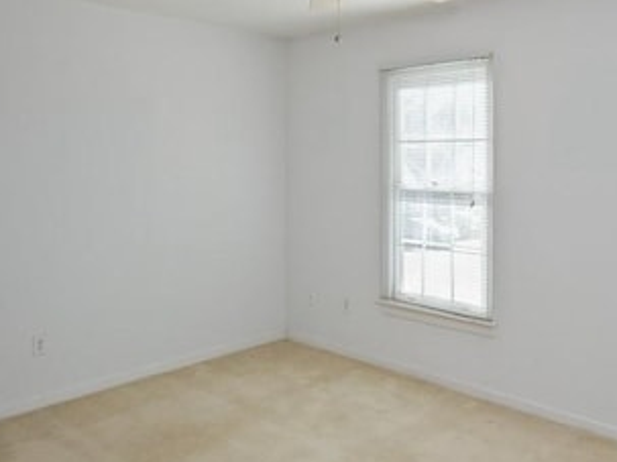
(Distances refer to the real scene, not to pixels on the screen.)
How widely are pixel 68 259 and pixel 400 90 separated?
2.43 metres

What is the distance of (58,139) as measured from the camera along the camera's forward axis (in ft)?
14.4

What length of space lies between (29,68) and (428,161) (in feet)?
8.12

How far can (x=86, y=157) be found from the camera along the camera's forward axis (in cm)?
452

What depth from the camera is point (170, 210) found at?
16.2ft

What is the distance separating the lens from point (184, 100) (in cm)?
495

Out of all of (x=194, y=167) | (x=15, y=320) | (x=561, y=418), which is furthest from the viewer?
(x=194, y=167)

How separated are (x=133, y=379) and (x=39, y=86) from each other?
6.51ft

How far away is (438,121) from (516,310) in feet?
4.45

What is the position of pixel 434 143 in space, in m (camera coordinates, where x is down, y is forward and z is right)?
(-0.59, 4.32, 0.85)

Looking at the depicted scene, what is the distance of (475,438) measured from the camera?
3464mm

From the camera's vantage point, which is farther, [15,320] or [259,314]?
[259,314]

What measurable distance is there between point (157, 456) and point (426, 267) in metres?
2.04

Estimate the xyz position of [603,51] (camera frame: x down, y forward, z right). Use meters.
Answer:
(-0.96, 3.29, 1.56)

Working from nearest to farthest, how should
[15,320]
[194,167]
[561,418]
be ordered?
[561,418]
[15,320]
[194,167]

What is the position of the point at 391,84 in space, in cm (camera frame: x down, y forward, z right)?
(-102, 459, 60)

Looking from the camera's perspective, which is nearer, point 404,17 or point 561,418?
point 561,418

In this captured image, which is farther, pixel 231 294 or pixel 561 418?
pixel 231 294

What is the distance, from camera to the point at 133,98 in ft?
15.4

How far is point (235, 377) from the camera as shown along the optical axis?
4722 millimetres

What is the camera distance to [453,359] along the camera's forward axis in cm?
425

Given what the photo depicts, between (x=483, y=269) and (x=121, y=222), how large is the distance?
244 cm

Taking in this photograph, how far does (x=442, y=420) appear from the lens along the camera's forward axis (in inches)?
147
